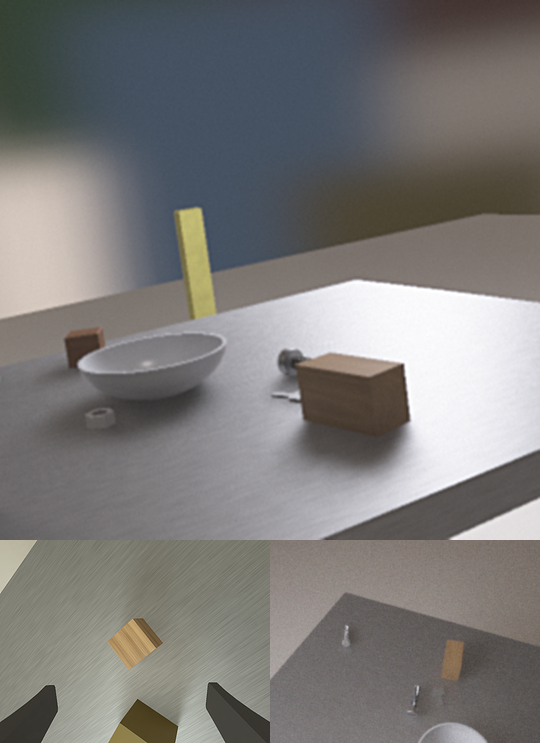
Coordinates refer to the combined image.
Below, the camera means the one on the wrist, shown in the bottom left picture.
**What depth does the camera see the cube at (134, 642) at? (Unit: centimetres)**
Close to 13.4 cm.

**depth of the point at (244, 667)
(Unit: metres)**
0.138 m or so.

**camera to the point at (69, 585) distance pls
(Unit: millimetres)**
The camera is 175 mm from the point at (69, 585).

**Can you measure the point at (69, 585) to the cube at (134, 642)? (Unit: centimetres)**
My estimate is 8.8 cm.

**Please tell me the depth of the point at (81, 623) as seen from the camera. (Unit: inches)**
6.9 in.

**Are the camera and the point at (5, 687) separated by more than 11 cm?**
Yes

